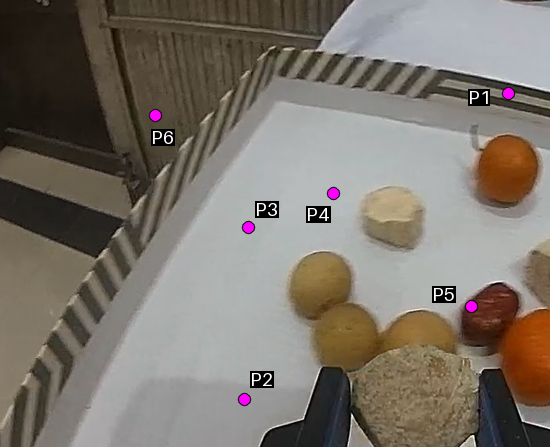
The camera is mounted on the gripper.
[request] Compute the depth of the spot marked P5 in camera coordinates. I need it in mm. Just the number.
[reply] 181
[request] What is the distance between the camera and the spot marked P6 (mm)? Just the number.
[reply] 1161
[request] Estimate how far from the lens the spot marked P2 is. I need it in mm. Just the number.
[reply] 181
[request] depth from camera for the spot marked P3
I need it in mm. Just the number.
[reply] 240
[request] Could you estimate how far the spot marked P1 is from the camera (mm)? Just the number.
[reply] 257
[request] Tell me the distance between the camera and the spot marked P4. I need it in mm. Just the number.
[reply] 252
